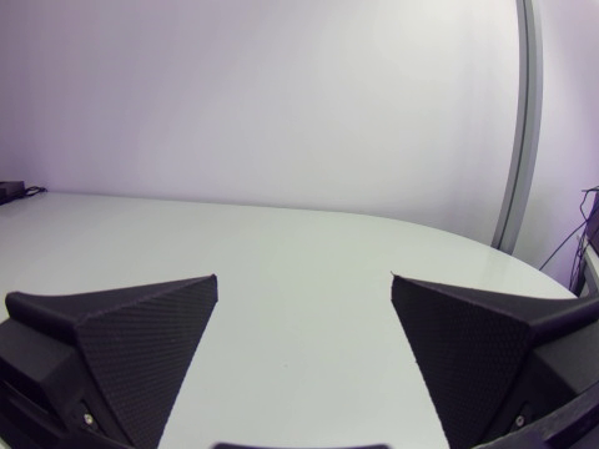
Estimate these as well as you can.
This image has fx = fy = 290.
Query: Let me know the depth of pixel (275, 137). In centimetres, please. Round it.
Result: 73
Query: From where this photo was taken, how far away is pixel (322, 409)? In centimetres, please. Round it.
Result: 23
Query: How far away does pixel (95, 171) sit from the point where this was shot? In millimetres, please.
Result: 763
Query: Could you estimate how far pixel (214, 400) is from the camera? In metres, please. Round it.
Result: 0.22
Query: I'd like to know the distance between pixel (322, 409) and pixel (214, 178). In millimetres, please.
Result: 681
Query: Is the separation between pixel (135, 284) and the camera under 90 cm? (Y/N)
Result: Y
